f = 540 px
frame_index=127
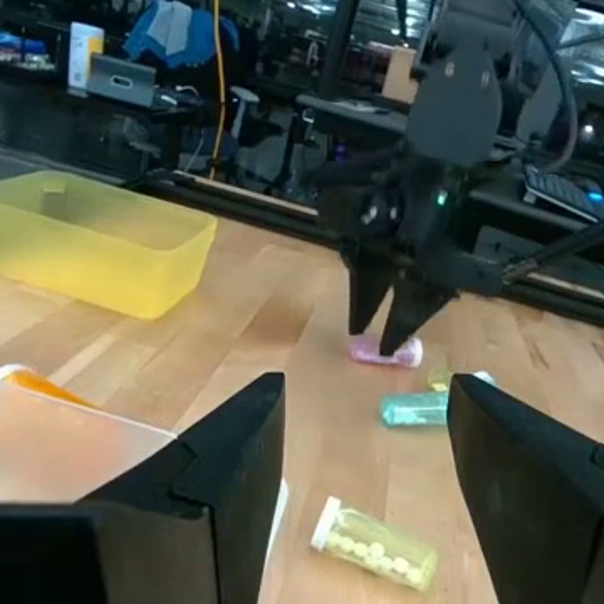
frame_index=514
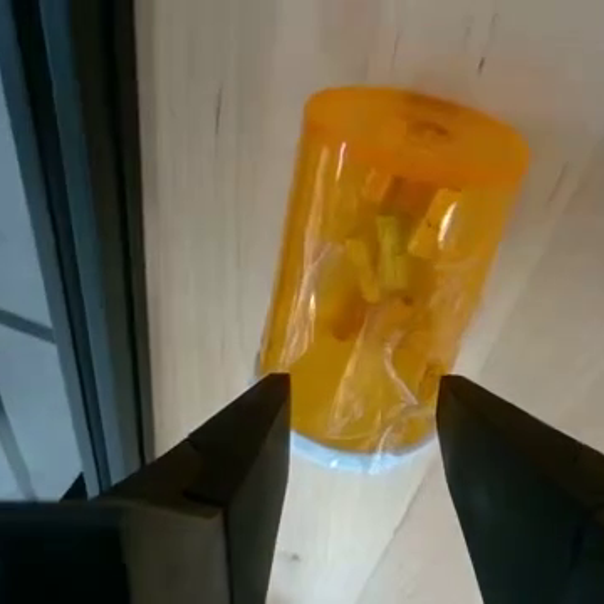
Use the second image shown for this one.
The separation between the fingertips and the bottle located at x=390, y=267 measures 3 centimetres.
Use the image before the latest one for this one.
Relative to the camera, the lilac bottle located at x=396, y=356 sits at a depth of 51 centimetres.
